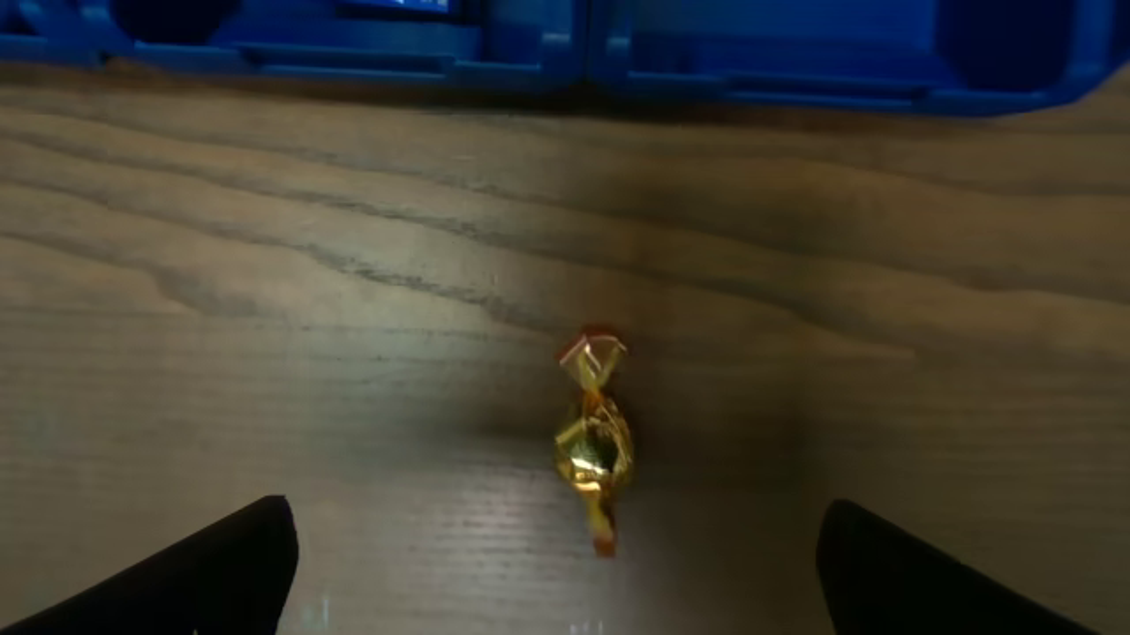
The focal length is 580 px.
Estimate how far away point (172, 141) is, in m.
0.16
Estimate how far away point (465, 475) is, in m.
0.16
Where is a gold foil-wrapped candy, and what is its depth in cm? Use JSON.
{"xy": [594, 440], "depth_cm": 15.2}
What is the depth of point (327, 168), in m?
0.16
